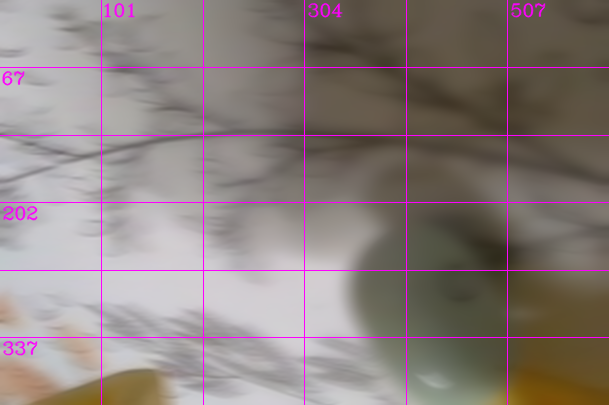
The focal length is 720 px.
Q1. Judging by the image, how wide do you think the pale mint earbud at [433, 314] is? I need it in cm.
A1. 1.6

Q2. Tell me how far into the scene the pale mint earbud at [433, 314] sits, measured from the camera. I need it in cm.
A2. 7.6

